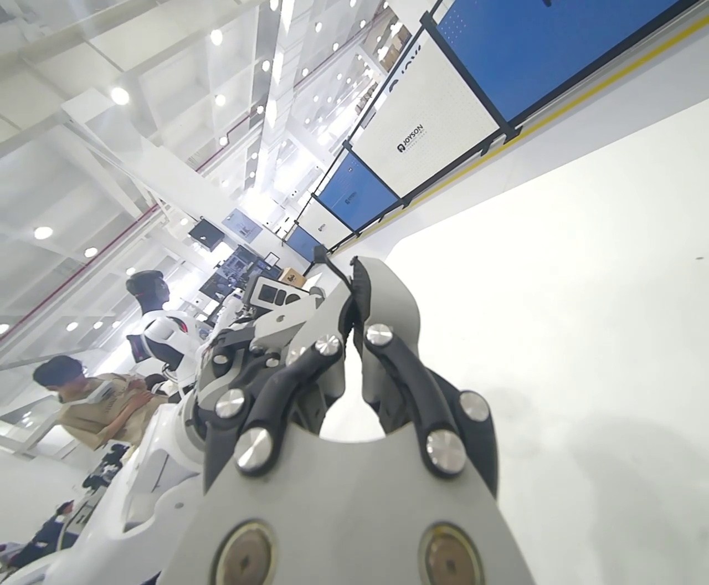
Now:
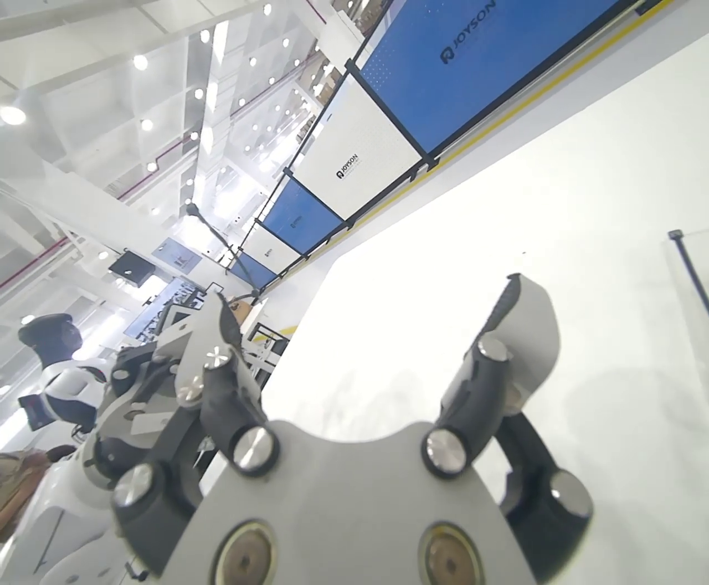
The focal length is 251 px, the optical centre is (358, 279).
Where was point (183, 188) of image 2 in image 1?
[248, 161]
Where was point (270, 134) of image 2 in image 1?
[330, 105]
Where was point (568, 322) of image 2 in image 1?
out of view
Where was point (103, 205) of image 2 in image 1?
[185, 177]
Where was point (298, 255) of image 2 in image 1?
[350, 231]
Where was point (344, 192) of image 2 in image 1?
[404, 167]
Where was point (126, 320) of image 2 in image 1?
[200, 279]
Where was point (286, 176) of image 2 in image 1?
[344, 150]
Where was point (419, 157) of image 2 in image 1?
[495, 127]
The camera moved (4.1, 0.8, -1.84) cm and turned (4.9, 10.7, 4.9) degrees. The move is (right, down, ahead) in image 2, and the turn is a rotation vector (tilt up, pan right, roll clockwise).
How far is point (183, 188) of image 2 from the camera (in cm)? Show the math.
In image 1: (248, 161)
Lens distortion: small
Corrected for the turn = (248, 161) rotated by (-4.9, -10.7, -4.9) degrees = (182, 187)
Disparity in x = 182 − 183 = -1 px, too small to triangulate
Depth by eye ≈ 561.6 cm
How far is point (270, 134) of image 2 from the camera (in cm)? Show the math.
In image 1: (330, 105)
Lens distortion: small
Corrected for the turn = (330, 105) rotated by (-4.9, -10.7, -4.9) degrees = (270, 133)
Disparity in y = 133 − 134 = -1 px, too small to triangulate
Depth by eye ≈ 584.0 cm
